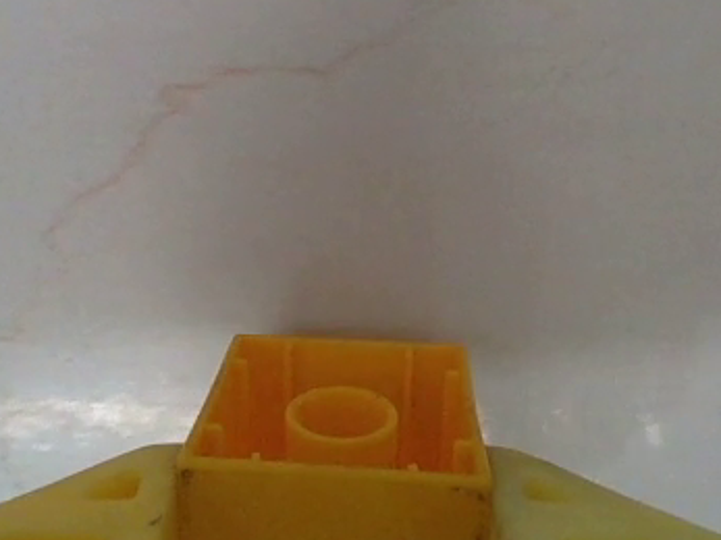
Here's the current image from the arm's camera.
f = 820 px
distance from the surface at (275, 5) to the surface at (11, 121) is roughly 0.04 metres
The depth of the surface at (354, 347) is 0.11 metres.
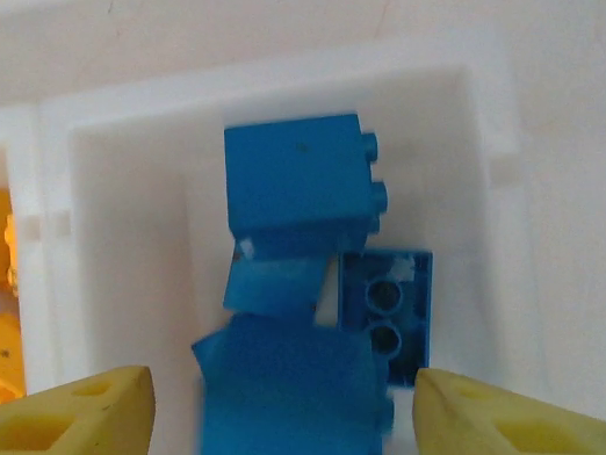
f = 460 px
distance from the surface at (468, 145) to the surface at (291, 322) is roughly 0.08 metres
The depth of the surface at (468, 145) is 0.11 metres.
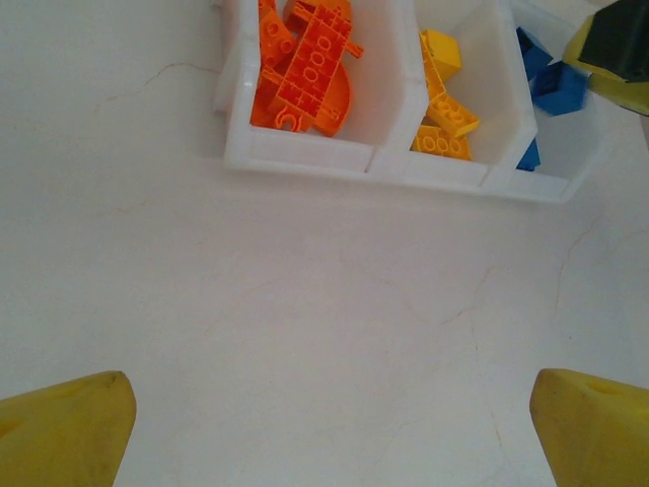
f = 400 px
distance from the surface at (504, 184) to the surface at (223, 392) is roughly 0.29 metres
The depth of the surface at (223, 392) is 0.24 metres.
